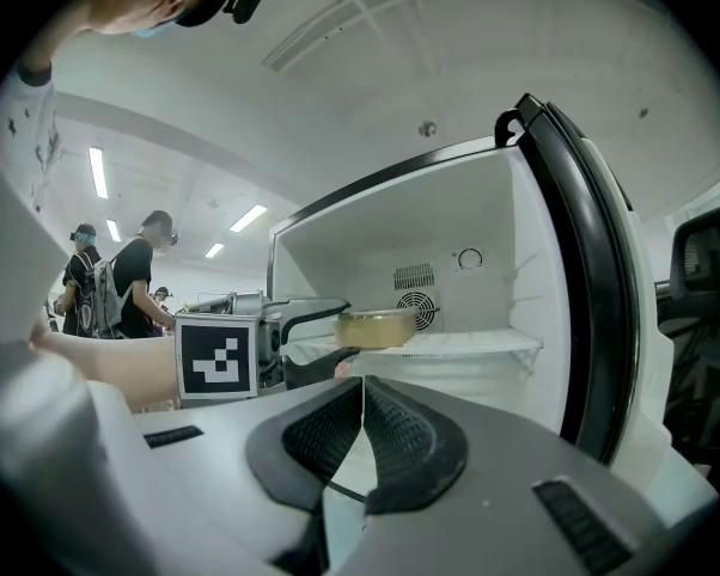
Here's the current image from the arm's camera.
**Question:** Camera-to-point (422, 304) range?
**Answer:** 0.352 m.

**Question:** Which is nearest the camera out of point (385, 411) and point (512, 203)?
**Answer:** Point (385, 411).

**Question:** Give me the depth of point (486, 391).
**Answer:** 0.267 m.

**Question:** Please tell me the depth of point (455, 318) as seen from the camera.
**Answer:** 0.316 m.

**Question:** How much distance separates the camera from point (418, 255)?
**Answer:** 0.365 m.

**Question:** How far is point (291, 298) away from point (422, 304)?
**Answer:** 0.253 m.

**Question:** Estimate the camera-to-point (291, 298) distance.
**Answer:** 0.315 m.

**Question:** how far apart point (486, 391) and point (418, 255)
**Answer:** 0.301 m.

